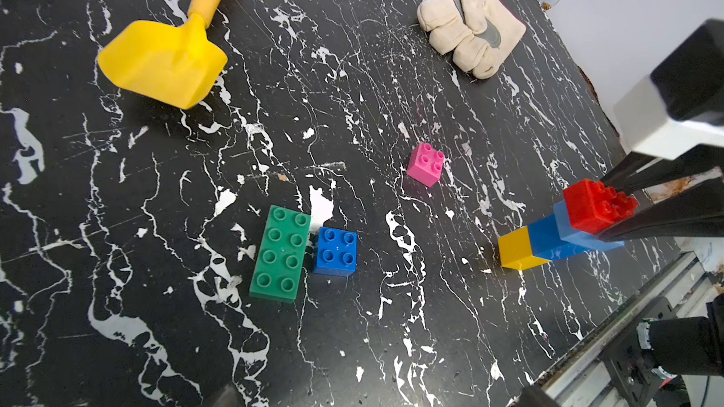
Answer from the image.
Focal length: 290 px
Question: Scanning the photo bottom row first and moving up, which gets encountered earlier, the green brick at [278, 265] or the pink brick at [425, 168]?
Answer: The green brick.

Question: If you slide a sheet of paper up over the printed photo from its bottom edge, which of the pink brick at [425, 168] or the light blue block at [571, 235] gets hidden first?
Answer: The light blue block.

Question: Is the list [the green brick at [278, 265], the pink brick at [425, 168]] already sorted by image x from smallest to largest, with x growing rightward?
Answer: Yes.

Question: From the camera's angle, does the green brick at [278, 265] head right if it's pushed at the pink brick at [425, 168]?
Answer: Yes.

